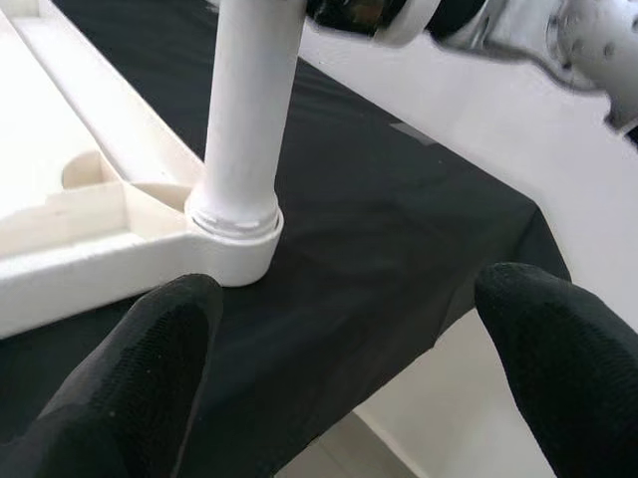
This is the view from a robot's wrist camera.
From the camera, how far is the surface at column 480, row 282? 3.8 inches
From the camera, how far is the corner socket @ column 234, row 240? 8.6 inches
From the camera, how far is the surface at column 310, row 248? 11.3 inches
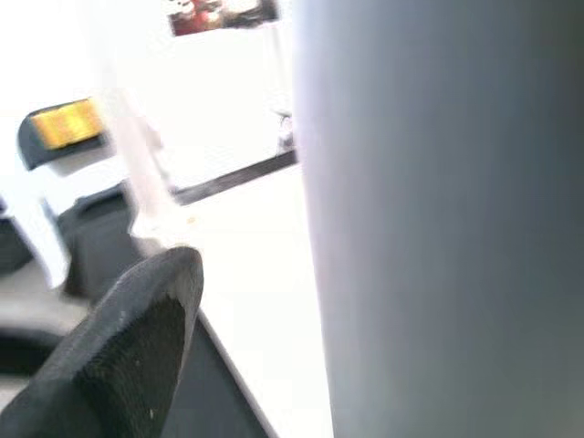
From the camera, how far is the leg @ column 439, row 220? 2.5 inches
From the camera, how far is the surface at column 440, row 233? 2.5 inches
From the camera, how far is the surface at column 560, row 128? 1.9 inches
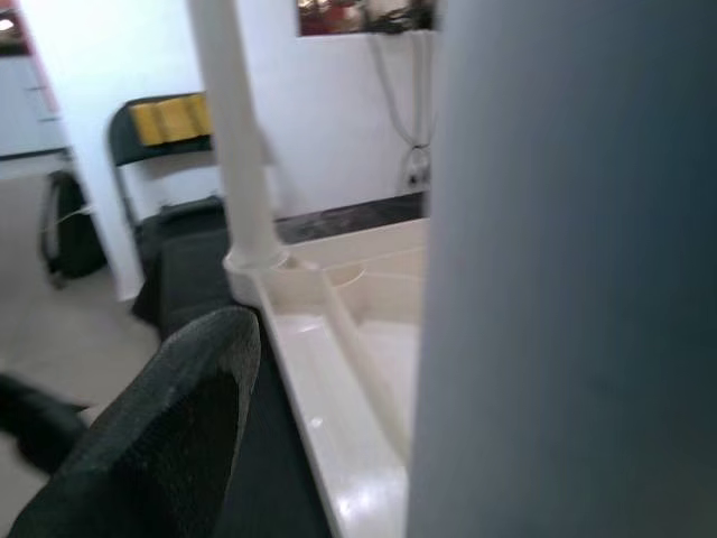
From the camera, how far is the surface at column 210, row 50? 12.6 inches
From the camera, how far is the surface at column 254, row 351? 3.7 inches
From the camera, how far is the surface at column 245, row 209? 14.5 inches
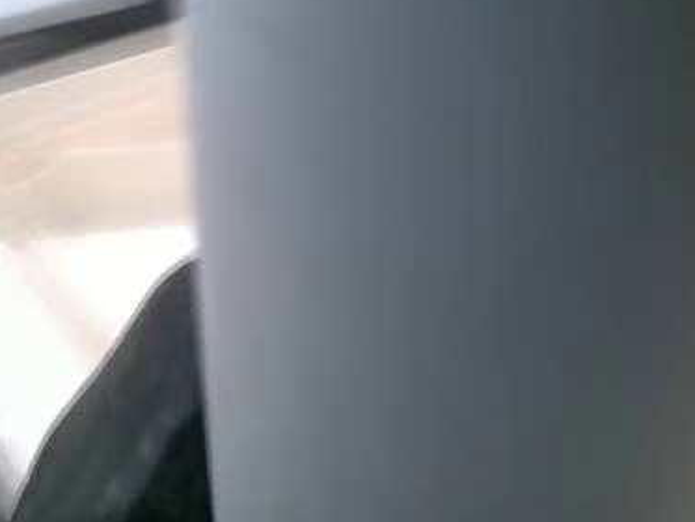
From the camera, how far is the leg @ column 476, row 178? 1.8 inches
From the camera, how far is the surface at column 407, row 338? 2.1 inches
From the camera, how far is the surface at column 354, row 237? 2.0 inches
